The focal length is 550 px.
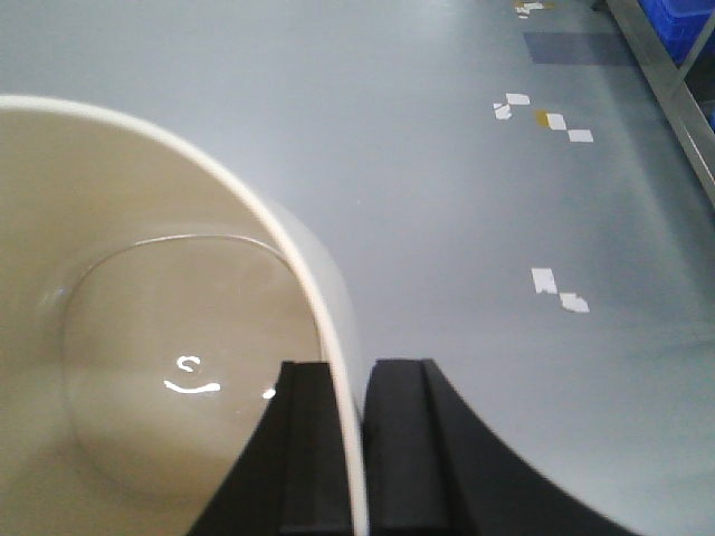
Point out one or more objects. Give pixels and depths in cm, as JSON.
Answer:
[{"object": "white bin", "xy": [133, 280], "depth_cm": 17.7}]

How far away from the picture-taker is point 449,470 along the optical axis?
0.078m

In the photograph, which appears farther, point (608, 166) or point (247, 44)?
point (608, 166)

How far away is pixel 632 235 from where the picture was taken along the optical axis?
1.383 meters

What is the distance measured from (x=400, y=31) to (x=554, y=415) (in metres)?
0.854

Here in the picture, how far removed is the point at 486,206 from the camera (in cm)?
147.0

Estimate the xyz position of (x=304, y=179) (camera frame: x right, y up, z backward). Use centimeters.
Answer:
(-10.5, 14.2, -110.5)

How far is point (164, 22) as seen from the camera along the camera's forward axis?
45.43 inches

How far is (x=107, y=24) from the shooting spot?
114.0cm

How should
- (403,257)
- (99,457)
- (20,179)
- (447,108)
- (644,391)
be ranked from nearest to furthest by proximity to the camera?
1. (20,179)
2. (99,457)
3. (644,391)
4. (403,257)
5. (447,108)

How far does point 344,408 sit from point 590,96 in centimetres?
189.1

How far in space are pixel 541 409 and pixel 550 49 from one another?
1026mm

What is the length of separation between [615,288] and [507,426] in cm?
44.0

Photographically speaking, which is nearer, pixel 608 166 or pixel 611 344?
pixel 611 344

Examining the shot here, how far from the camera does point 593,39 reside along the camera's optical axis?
132.7 centimetres

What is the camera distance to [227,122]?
106.0cm

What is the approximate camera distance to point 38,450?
0.165 meters

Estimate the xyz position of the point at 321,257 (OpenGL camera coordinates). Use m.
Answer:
(-0.008, -0.002, -0.119)
